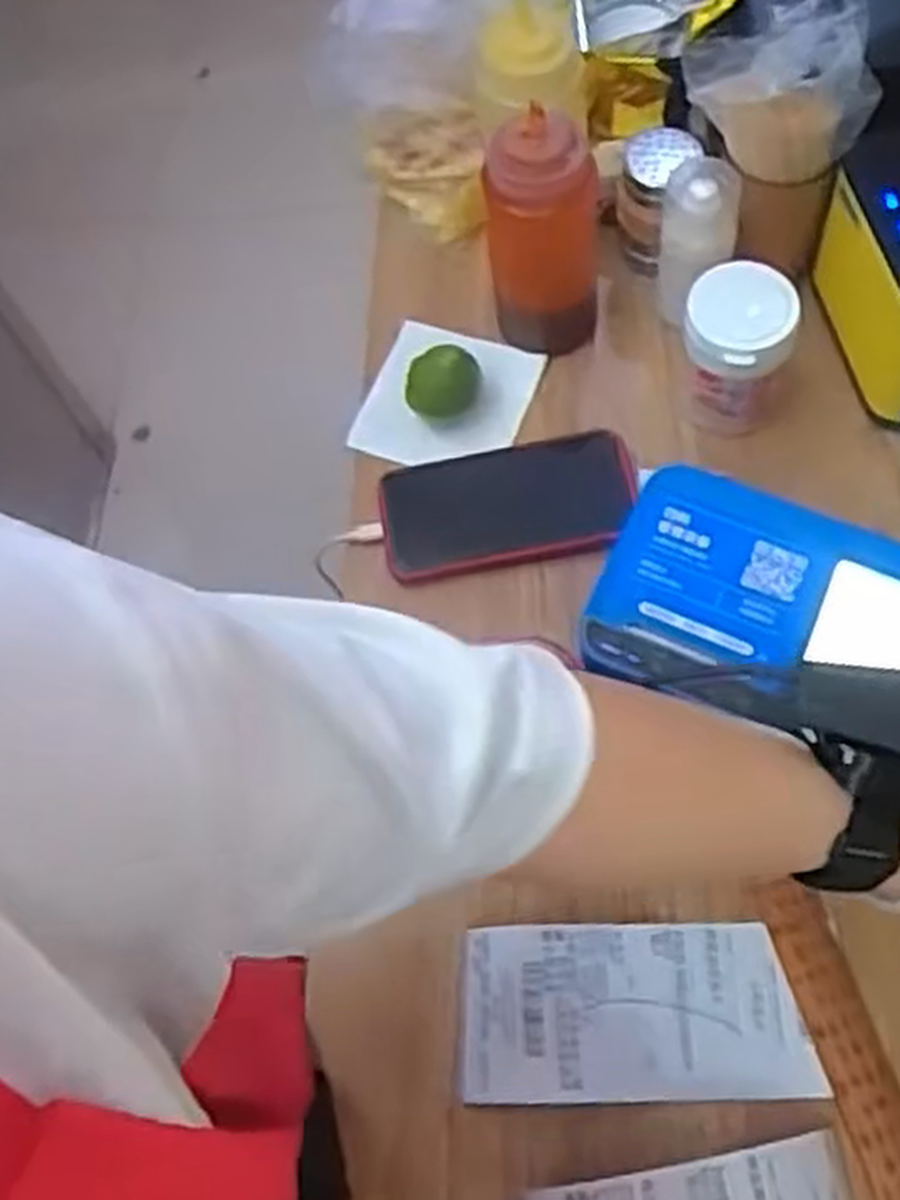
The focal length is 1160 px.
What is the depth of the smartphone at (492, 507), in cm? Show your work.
Edge pixels: (382, 531), (637, 483)
Real size parallel to the image plane ≈ 16.2 cm
Apparent size = √((637 - 382)² + (531 - 483)²) = 259 px
Distance from the camera = focal length · real size / apparent size = 1160 · 16.2 / 259 = 72.6 cm
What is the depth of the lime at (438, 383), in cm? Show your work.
Edge pixels: (443, 343), (443, 422)
Real size parallel to the image plane ≈ 5.1 cm
Apparent size = 422 - 343 = 79 px
Distance from the camera = focal length · real size / apparent size = 1160 · 5.1 / 79 = 74.9 cm
